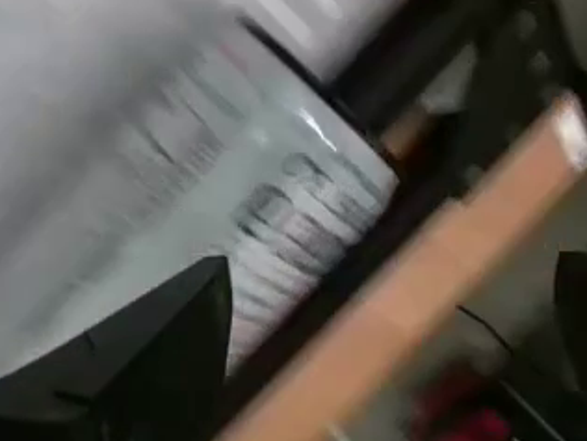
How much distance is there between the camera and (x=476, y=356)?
8.686 ft

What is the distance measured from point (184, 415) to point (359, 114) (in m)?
0.118

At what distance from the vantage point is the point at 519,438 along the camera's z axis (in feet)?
8.466

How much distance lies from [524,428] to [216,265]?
2823 millimetres

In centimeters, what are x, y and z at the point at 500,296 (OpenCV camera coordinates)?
(84.2, 30.6, 240.1)

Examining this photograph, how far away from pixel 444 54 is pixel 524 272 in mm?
2384

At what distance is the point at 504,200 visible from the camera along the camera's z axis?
28.7 centimetres

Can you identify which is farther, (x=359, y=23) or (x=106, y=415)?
(x=359, y=23)

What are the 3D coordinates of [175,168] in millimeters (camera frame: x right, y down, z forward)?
(-23, -11, 122)

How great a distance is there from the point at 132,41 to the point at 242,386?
0.455 ft

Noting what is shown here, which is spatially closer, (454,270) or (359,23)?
(359,23)

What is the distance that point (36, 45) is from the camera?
0.442 ft

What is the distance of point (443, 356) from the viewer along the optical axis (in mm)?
2501

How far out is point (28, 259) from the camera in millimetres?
169

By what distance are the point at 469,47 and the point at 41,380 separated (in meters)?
0.158

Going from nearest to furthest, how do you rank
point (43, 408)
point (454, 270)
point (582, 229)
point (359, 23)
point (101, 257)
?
point (43, 408)
point (101, 257)
point (359, 23)
point (454, 270)
point (582, 229)

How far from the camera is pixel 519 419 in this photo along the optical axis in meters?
2.606

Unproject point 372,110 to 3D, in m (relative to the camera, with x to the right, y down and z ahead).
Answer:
(0.024, -0.034, 0.181)

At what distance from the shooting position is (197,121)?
123 mm

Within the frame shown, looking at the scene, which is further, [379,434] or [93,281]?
[379,434]

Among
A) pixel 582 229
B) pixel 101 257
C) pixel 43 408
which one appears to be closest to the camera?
pixel 43 408

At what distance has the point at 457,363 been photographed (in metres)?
2.599

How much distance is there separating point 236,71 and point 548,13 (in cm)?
12.1
